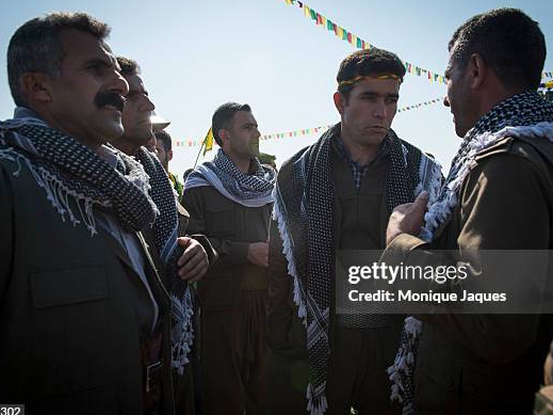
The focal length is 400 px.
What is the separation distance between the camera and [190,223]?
3913mm

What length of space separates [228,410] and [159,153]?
376cm

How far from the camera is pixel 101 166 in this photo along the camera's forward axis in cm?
181

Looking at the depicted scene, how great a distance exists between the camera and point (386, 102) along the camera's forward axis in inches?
113

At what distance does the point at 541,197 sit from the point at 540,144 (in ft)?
0.84

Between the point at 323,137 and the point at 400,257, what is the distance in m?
1.55

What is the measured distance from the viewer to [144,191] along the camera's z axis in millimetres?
2052

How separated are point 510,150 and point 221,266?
9.21ft

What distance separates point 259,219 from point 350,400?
2068 mm

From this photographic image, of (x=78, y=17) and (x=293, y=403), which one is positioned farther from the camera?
(x=293, y=403)

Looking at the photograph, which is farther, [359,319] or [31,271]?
[359,319]

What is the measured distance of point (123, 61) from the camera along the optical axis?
308 centimetres

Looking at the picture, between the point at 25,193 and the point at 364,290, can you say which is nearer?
the point at 25,193

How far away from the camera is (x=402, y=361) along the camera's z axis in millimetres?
2323

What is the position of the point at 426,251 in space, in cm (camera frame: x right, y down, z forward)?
(61, 18, 162)

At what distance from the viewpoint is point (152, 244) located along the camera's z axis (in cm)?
235

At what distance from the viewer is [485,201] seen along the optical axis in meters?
1.44

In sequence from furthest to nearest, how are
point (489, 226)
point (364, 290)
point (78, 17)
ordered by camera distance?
point (364, 290), point (78, 17), point (489, 226)

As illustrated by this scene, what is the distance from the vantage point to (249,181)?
4.21m

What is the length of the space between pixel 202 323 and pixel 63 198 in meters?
2.52

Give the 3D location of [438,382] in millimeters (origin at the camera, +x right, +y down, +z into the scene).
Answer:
(709, 765, 1740)

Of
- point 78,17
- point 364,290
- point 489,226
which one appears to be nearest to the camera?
point 489,226

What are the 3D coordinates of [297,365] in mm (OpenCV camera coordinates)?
(148, 1094, 2759)
